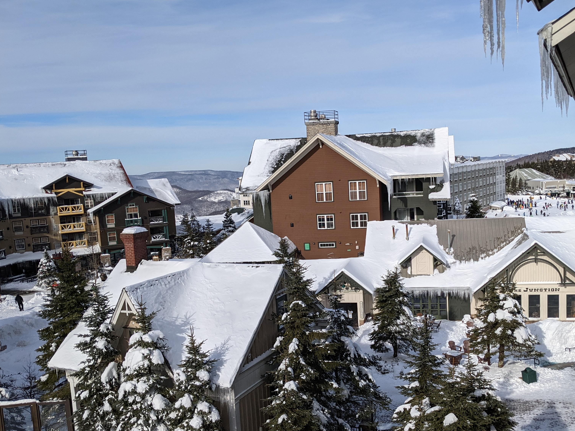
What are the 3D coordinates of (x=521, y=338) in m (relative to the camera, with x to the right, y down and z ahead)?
(8.95, 4.72, 19.18)

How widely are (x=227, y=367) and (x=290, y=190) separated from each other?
25324 mm

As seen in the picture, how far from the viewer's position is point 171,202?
55.0 metres

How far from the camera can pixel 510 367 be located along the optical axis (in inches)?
795

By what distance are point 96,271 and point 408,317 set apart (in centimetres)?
2870

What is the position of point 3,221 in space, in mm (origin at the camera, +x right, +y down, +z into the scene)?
(-26213, 654, 49467)

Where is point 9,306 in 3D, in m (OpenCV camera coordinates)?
(-18.86, 6.23, 36.01)

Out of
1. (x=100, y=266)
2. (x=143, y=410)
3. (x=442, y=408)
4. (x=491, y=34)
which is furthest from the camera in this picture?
(x=100, y=266)

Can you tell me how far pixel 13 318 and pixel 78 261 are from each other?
10.2m

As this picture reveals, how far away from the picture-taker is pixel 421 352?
11536mm

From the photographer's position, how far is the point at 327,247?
36.6 meters

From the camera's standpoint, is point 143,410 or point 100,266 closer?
point 143,410

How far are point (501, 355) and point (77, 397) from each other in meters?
15.4

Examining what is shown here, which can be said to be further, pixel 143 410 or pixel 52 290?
pixel 52 290

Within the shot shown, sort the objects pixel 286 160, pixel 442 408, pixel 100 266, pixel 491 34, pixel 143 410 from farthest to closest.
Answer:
1. pixel 100 266
2. pixel 286 160
3. pixel 143 410
4. pixel 442 408
5. pixel 491 34

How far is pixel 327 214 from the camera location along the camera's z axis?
36.4 m

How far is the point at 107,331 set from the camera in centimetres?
1310

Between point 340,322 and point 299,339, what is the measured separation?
4.22 meters

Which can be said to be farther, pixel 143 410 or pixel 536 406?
pixel 536 406

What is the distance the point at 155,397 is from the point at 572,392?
46.3 feet

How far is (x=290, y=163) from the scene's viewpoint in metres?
36.1

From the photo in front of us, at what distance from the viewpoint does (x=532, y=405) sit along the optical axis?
54.1 feet

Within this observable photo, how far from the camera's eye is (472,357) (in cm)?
2130
